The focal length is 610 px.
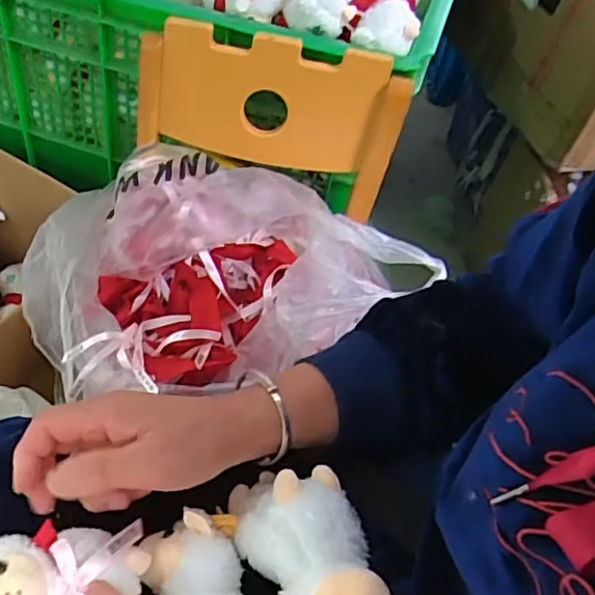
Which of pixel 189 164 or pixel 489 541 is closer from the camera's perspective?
pixel 489 541

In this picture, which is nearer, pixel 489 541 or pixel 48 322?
pixel 489 541

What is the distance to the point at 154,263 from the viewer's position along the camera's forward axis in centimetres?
66.2

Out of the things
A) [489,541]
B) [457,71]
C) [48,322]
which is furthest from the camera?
[457,71]

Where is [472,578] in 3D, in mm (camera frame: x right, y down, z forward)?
(78, 131, 294)

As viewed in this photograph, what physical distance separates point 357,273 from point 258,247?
0.122 meters

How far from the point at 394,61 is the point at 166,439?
48.4cm

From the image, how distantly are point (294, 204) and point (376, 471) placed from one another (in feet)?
1.087

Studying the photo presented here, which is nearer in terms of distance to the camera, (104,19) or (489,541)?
(489,541)

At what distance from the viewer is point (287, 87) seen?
661mm

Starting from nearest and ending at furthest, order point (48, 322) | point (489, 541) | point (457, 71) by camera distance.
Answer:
1. point (489, 541)
2. point (48, 322)
3. point (457, 71)

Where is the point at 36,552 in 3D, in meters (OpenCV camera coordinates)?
(-0.139, 0.137, 0.304)

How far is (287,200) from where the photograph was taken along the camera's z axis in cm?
66.0

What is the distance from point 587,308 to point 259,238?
441 millimetres

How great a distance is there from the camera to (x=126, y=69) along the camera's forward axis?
0.751 meters

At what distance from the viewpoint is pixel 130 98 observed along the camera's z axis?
78.9 centimetres

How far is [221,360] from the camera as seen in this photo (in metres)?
0.599

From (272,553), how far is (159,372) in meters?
0.295

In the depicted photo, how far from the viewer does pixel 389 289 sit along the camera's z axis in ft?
2.096

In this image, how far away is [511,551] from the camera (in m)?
0.273

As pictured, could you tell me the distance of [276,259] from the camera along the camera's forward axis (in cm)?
68.2

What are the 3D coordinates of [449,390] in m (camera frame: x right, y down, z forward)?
(0.090, 0.059, 0.399)

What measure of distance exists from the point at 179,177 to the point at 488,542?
54.3 centimetres
